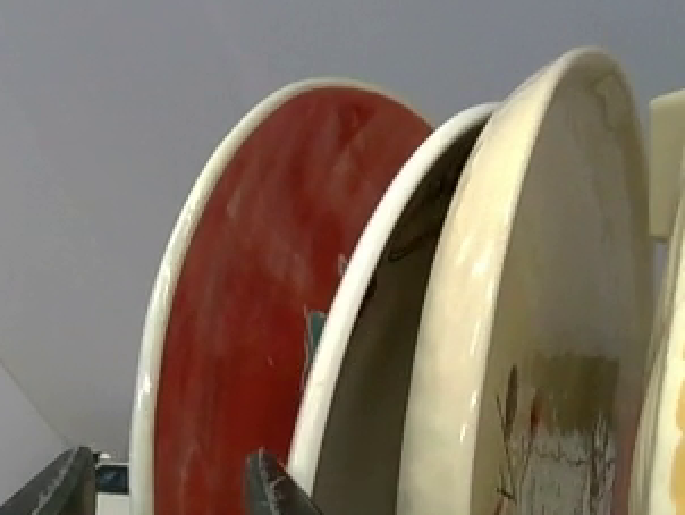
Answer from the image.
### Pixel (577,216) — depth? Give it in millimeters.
203 millimeters

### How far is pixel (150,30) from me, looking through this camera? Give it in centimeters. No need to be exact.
55 centimeters

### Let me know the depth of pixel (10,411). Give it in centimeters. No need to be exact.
81 centimeters

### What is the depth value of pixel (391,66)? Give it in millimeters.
516 millimeters

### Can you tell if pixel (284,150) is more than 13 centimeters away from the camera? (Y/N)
Y

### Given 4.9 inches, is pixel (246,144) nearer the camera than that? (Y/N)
N

